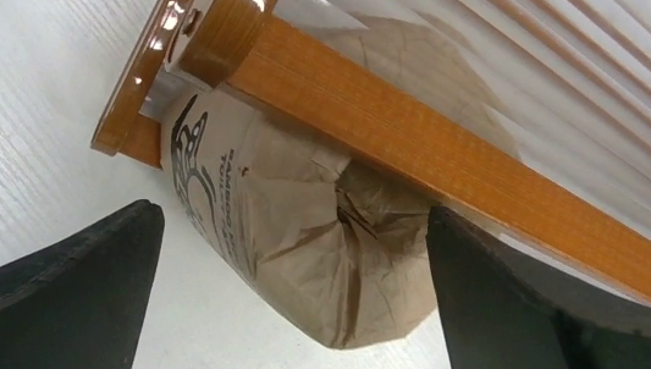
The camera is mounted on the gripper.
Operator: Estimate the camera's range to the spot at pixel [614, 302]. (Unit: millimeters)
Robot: Somewhere near 83 mm.
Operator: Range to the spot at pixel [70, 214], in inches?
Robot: 10.1 in from the camera.
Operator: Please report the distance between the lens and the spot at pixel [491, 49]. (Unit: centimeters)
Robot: It's about 32.7 cm away.
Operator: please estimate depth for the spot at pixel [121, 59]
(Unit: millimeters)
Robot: I'd estimate 251 mm.
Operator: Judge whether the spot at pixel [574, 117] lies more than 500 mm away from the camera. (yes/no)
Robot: No.
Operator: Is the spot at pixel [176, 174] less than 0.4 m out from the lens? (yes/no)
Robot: Yes.
